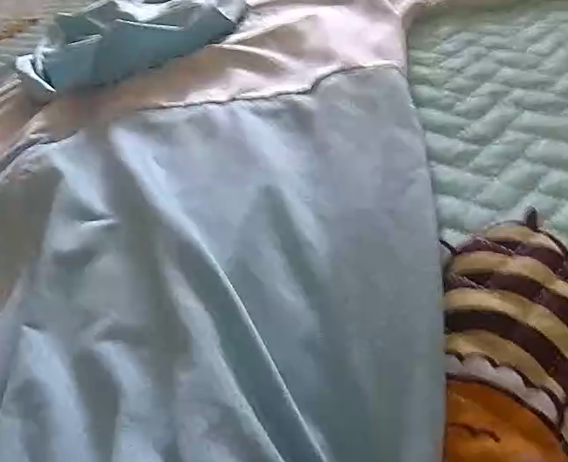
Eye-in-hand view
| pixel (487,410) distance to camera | 16 cm |
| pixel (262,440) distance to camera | 16 cm |
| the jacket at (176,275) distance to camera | 22 cm |
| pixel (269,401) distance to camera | 17 cm |
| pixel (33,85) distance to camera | 45 cm |
